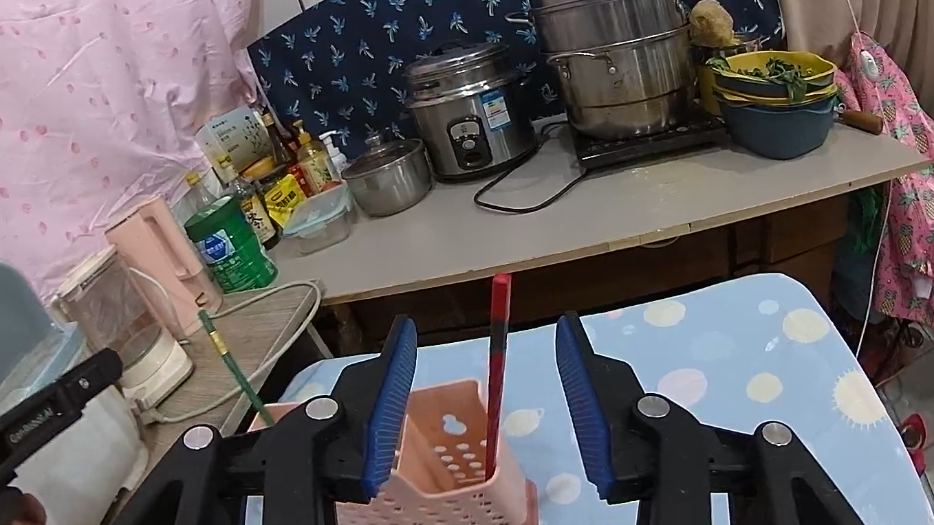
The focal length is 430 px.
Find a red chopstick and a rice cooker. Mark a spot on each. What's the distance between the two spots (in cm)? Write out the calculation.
Red chopstick: pixel (500, 288), depth ≈ 14.8 cm
Rice cooker: pixel (465, 102), depth ≈ 79.8 cm
Difference across the image ≈ 25.7 cm
Depth difference = 79.8 − 14.8 = 65.0 cm
Total distance = √(difference across the image² + depth difference²) = √(25.7² + 65.0²) = 69.9 cm
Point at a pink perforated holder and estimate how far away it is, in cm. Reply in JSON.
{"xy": [435, 506], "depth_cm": 23.3}
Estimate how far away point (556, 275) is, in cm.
67.9
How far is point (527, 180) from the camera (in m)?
0.811
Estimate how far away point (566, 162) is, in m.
0.829
